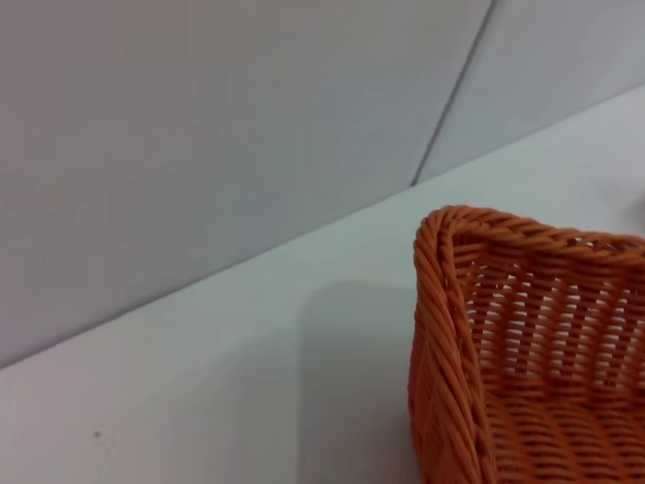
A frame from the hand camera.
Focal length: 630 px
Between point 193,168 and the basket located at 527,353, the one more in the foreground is point 193,168.
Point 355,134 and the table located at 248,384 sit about 14.2 cm from each other.
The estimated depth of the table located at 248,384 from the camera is 29.6 cm.
